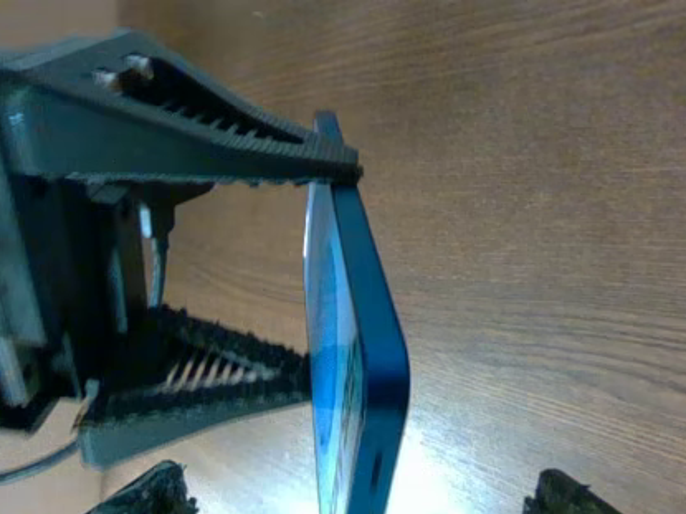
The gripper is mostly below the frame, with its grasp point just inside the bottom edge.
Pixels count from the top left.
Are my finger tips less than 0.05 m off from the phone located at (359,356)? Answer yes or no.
Yes.
